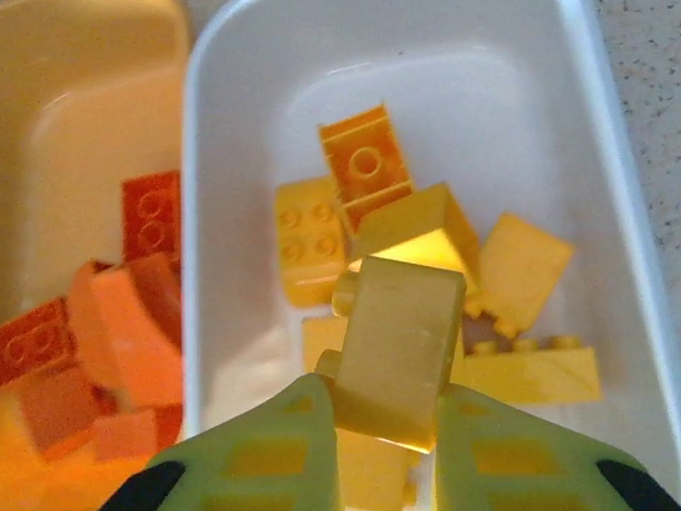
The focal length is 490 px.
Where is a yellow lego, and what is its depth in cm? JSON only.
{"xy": [398, 342], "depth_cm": 8.7}
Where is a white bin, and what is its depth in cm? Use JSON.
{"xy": [479, 49], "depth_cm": 24.8}
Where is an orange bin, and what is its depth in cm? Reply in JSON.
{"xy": [81, 76], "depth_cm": 28.1}
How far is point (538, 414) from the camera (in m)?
0.206
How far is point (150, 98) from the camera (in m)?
0.282
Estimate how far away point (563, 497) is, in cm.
5.7
